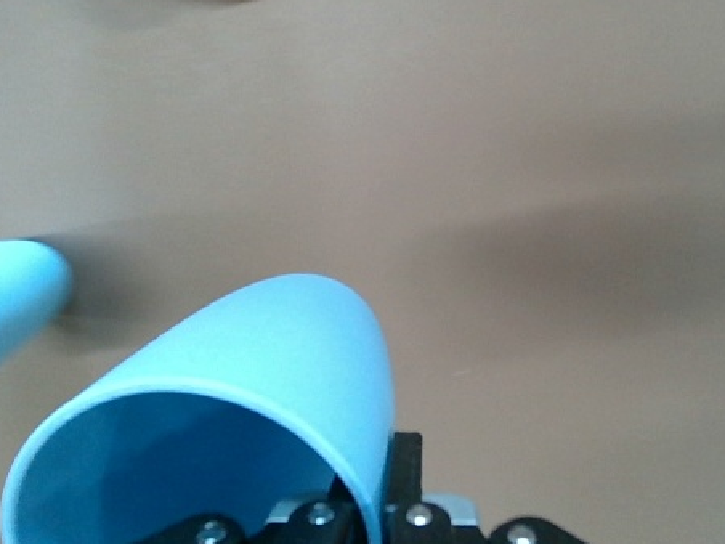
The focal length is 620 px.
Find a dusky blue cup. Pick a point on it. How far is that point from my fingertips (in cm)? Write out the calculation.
Where the fingertips would meet: pixel (388, 470), depth ≈ 16.4 cm
Dusky blue cup: pixel (255, 403), depth ≈ 11.2 cm
Ahead = object depth - fingertip depth = 11.2 - 16.4 = -5.2 cm
Right of the fingertips ≈ -2.1 cm
Down from the fingertips ≈ -3.1 cm
Total distance = sqrt(ahead^2 + right^2 + down^2) = sqrt((-5.2)^2 + (-2.1)^2 + (-3.1)^2) = 6.4 cm
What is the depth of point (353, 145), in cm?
37.8
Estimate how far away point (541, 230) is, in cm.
38.2
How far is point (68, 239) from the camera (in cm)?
41.6
